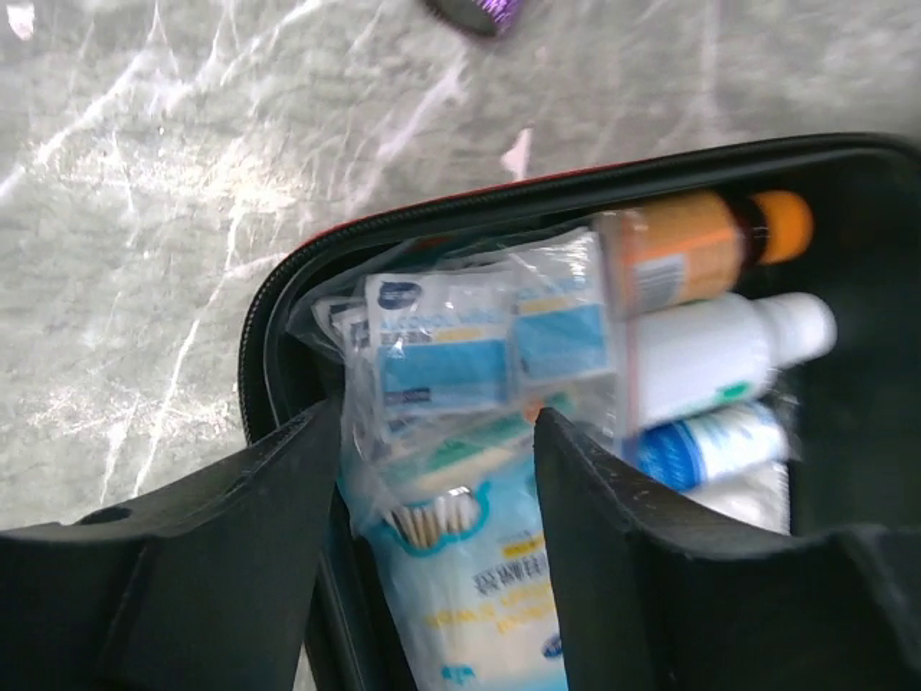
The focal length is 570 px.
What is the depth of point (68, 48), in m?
0.188
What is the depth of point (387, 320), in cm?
18.9
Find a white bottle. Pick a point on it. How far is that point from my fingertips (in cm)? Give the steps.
Where the fingertips would meet: pixel (436, 416), depth ≈ 14.9 cm
White bottle: pixel (711, 353), depth ≈ 20.9 cm
Forward = object depth − fingertip depth = 20.9 − 14.9 = 6.0 cm
Right of the fingertips ≈ 10.0 cm
Down from the fingertips ≈ -1.6 cm
Total distance = √(forward² + right² + down²) = √(6.0² + 10.0² + (-1.6)²) = 11.8 cm
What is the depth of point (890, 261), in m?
0.197
